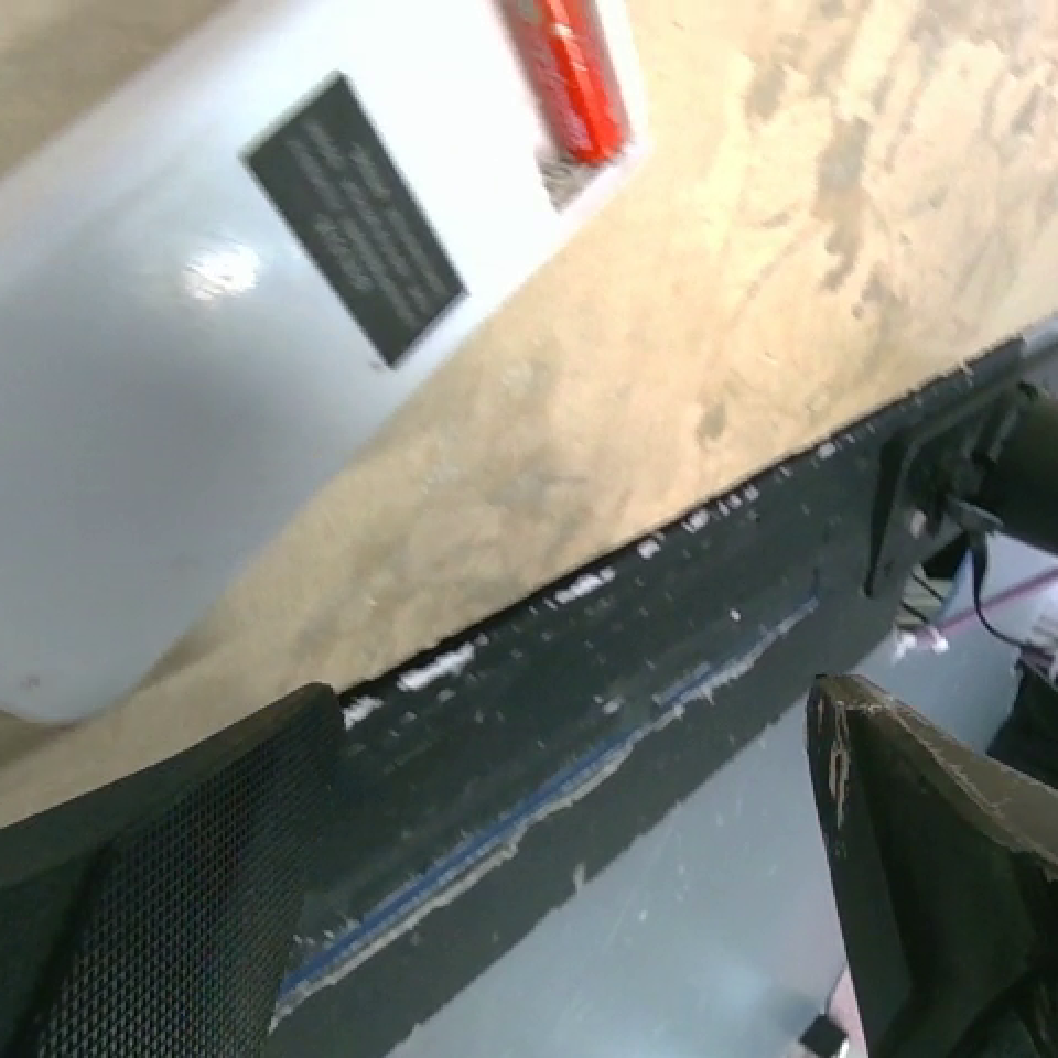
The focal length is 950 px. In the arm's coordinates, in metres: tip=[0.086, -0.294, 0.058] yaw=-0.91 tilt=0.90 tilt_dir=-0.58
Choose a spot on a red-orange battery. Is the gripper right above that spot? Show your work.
Red-orange battery: at (578, 89)
Where the gripper would land: (376, 566)
Offset right in the picture ≈ 0.038 m
Offset up in the picture ≈ 0.080 m
Picture right, in the arm's axes = (cos(yaw), sin(yaw)) = (cos(-0.91), sin(-0.91)) = (0.614, -0.790)
Picture up, in the arm's axes = (-sin(yaw), cos(yaw)) = (0.790, 0.614)
Move = offset right · picture right + offset up · picture up = 0.038 · (0.614, -0.790) + 0.080 · (0.790, 0.614) = (0.087, 0.019) m
Target = tip + move = (0.086, -0.294) + (0.087, 0.019) = (0.173, -0.275) m
Length of the move = √(0.087² + 0.019²) = 0.089 m
Lined up (within 0.02 m)? 0.089 ≥ 0.02, so no
